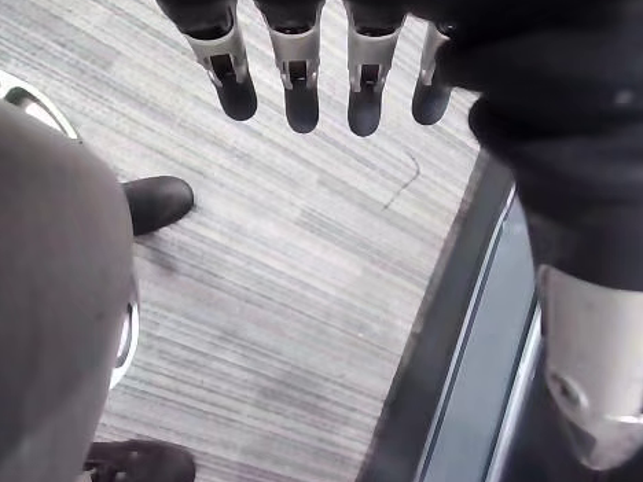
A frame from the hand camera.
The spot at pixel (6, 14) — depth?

508 mm

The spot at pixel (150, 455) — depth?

548 mm

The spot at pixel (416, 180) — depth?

692 mm

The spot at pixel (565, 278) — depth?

72 mm

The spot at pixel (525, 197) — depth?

71 mm

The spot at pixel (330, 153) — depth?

641 mm

